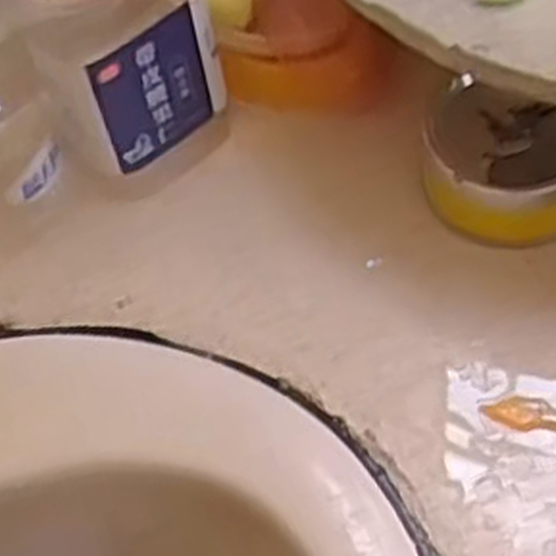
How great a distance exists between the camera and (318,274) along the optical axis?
62.9 centimetres

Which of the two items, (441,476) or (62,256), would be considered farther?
(62,256)

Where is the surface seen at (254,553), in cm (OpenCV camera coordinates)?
(-1.2, 14.0, 54.0)

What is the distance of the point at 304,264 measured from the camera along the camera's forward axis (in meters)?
0.64

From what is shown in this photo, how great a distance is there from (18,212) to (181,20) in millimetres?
152

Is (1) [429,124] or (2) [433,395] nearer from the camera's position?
(2) [433,395]

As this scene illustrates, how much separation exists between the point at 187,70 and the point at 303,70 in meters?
0.08

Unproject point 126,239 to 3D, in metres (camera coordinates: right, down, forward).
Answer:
(-0.089, -0.022, 0.653)

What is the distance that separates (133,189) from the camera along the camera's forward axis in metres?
0.67

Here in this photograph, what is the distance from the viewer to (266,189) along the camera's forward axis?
663mm

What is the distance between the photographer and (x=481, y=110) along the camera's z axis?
627 millimetres

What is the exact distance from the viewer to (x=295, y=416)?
1.863 feet

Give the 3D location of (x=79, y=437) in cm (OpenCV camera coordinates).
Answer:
(-10.4, 8.5, 57.4)

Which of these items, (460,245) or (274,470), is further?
(460,245)

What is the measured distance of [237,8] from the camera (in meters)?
0.67

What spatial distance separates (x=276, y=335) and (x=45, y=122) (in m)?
0.19

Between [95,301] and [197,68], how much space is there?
146mm

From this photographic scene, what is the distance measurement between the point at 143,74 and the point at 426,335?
21.1 cm

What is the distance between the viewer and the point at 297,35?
2.205 feet

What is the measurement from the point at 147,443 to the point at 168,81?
0.20m

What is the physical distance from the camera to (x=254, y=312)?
624 mm
